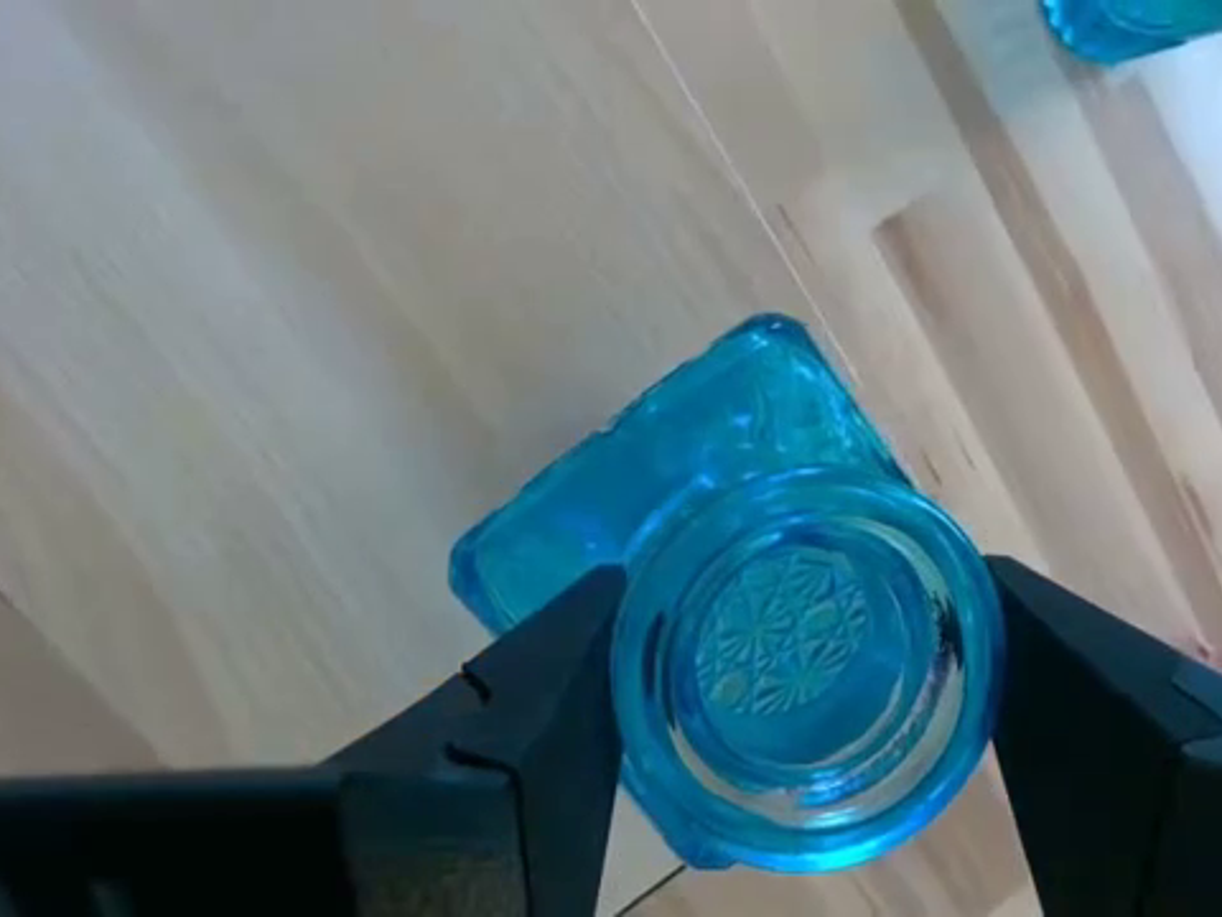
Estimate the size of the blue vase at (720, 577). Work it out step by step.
Physical size ≈ 6.5 cm
Edges: (606, 431), (916, 828)
Size in the image = √((916 - 606)² + (828 - 431)²) = 504 px
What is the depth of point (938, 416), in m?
0.284
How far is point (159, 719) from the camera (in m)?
0.197
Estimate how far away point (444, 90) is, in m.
0.194
